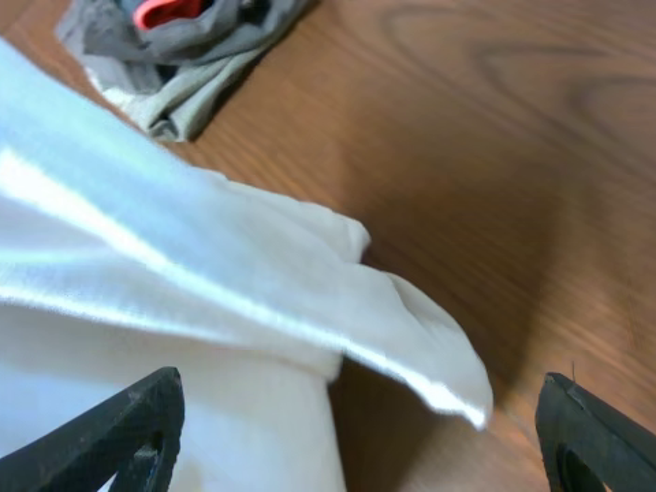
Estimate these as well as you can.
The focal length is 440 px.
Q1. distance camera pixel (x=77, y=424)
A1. 7.0 cm

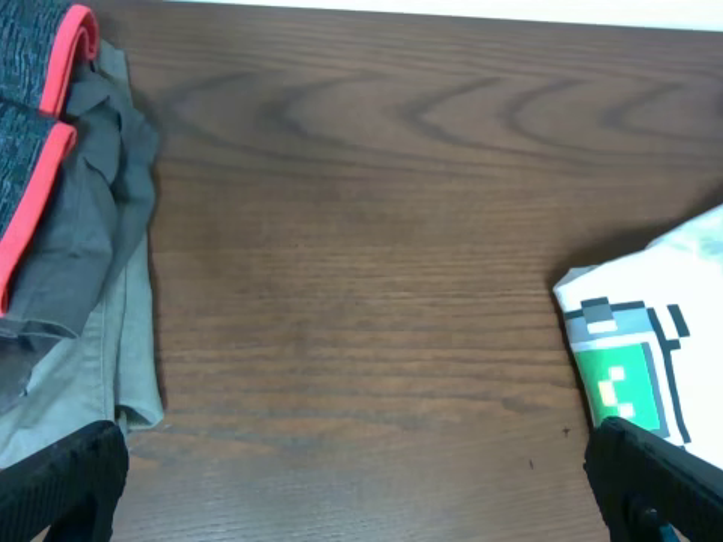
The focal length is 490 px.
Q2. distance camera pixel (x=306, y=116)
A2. 39.2 cm

